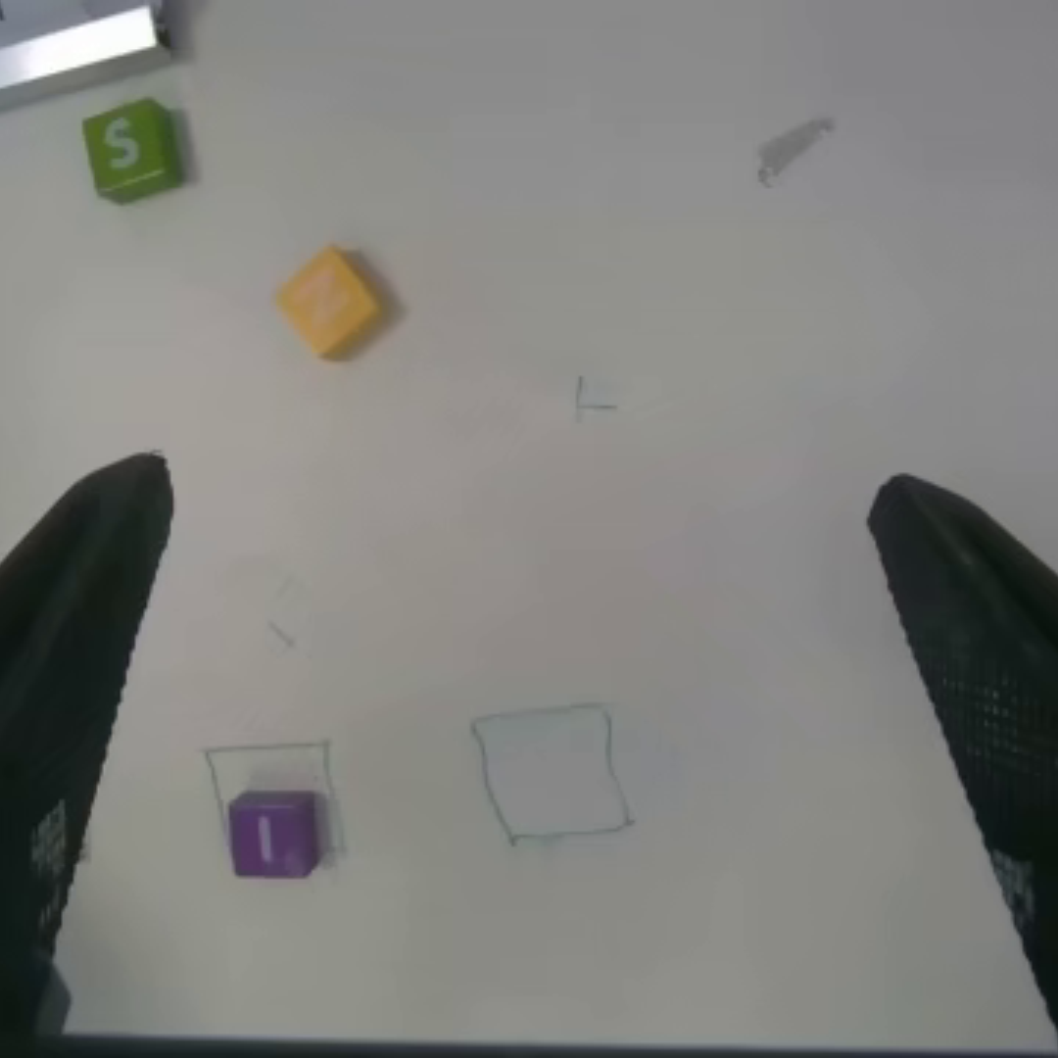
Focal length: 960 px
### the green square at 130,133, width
1.3 inches or so.

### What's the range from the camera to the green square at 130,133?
Around 13.9 inches.

